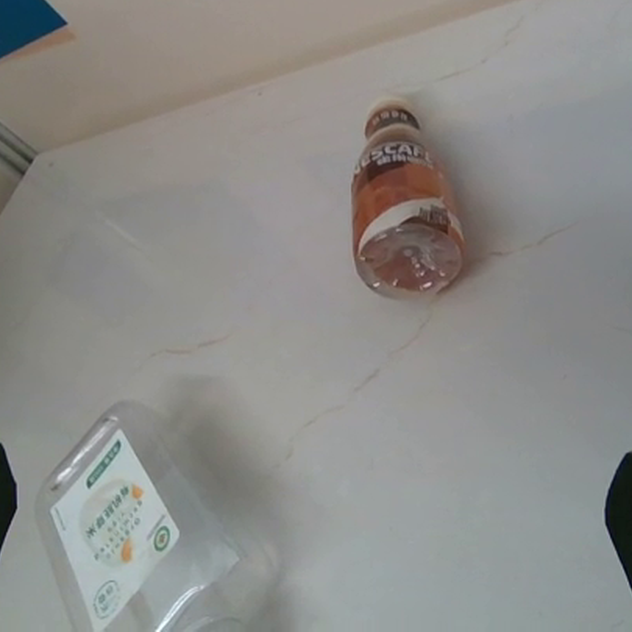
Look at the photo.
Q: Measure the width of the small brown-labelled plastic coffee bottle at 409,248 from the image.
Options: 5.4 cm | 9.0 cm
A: 5.4 cm
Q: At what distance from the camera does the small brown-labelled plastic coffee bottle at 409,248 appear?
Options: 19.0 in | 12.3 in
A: 12.3 in
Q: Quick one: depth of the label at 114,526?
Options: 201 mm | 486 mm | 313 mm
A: 313 mm
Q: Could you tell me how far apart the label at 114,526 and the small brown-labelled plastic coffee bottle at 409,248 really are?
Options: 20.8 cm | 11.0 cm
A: 20.8 cm
